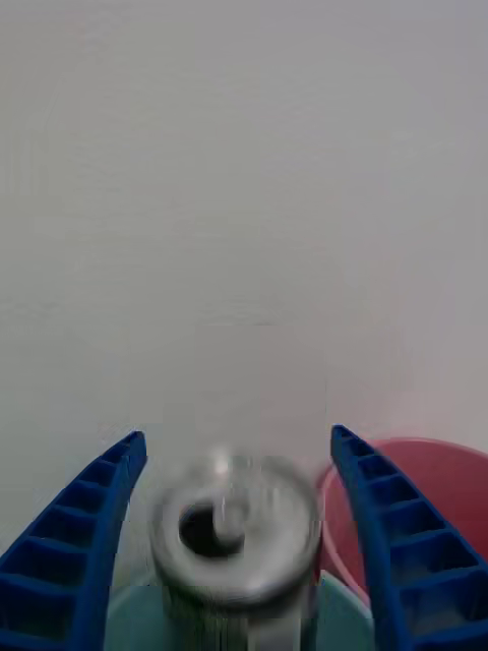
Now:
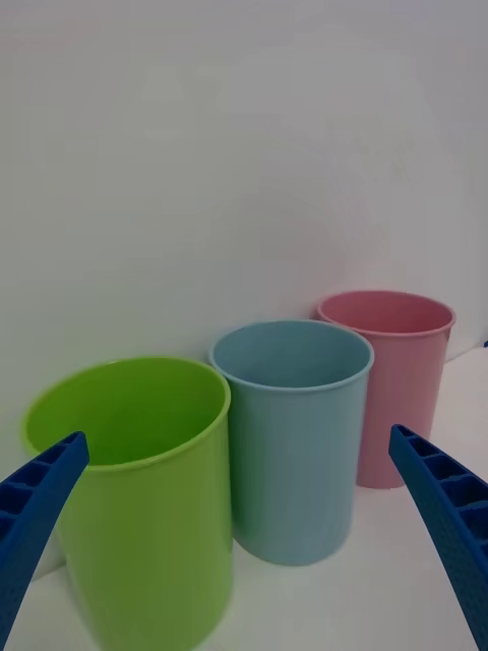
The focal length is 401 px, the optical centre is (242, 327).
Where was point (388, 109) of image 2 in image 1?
[471, 118]
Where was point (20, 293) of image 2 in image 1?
out of view
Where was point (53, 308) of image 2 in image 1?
out of view
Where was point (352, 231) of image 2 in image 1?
[388, 345]
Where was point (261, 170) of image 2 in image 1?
[189, 268]
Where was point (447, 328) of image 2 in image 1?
out of view
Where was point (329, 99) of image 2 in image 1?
[351, 103]
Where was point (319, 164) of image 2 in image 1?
[326, 238]
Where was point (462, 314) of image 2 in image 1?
out of view
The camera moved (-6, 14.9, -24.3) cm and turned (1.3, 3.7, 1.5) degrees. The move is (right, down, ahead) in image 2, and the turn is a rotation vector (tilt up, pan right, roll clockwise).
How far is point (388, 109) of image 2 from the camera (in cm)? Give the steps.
Match in image 1: (471, 118)
Lens distortion: small
With the camera's turn undone = (471, 118) rotated by (-1.3, -3.7, -1.5) degrees = (430, 131)
Disparity in x = 430 - 388 = 42 px
Pixels from centre = 430 - 242 = 188 px
Depth = (focal length × move right - pixels from centre × move ahead) / disparity = (401 × (-6) - 188 × (-24.3)) / 42 = (-2406 - (-4568.4)) / 42 = 2162.4 / 42 = 51.5 cm
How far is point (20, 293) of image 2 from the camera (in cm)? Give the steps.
Match in image 1: out of view, so can't triangulate
Depth ≈ 34.1 cm
